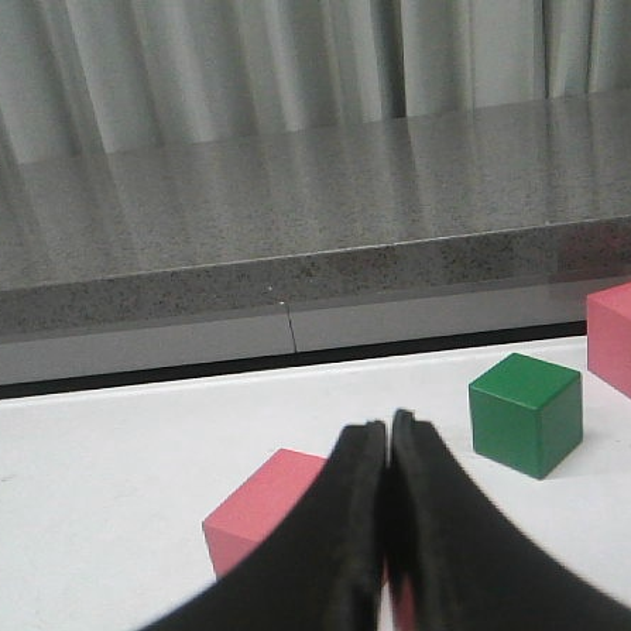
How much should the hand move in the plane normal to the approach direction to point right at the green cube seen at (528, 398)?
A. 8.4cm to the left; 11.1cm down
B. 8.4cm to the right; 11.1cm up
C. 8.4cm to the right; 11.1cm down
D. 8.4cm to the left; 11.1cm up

C

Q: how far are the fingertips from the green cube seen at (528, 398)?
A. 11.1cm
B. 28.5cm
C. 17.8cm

B

